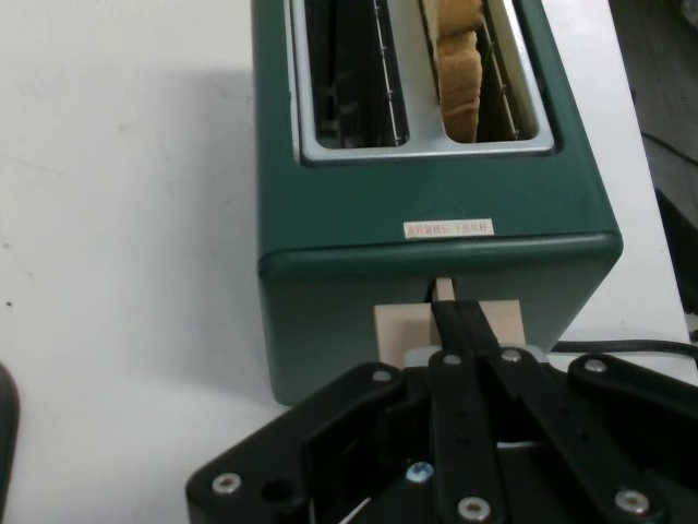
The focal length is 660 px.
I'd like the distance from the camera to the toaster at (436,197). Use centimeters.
22.6 centimeters
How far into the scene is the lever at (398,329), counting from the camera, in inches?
8.2 inches
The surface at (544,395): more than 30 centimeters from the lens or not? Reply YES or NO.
NO
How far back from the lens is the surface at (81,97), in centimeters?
44.9 centimeters
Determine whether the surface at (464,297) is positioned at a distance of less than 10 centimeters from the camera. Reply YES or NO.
NO
